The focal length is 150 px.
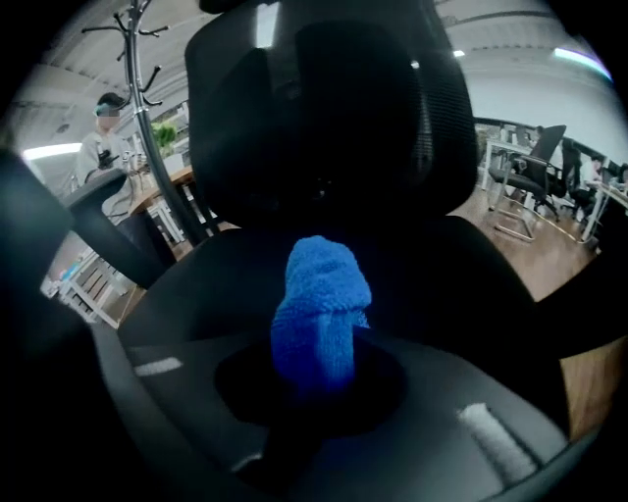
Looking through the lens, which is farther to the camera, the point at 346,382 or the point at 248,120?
the point at 248,120

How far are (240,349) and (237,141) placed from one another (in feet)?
0.801

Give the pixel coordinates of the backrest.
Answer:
(334, 107)

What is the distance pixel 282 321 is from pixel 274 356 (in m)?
0.022

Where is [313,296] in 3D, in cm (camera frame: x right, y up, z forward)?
(-0.1, -2.4, 7.2)

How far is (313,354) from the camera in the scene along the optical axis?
2.57 inches

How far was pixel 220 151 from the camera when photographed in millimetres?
185

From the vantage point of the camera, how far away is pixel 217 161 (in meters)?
0.198

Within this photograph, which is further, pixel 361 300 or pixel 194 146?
pixel 194 146

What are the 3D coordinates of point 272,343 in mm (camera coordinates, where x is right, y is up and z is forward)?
(-24, -52, 72)

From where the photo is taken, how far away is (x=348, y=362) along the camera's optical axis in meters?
0.067

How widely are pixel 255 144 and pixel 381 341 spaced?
0.823 feet

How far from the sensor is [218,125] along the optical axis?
152mm

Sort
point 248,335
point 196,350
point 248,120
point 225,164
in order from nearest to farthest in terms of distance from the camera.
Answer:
point 196,350, point 248,335, point 248,120, point 225,164

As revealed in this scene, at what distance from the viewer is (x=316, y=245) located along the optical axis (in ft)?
0.309

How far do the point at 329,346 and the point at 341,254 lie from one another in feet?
0.172

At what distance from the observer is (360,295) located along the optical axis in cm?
7.8

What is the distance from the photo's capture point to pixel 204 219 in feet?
3.517
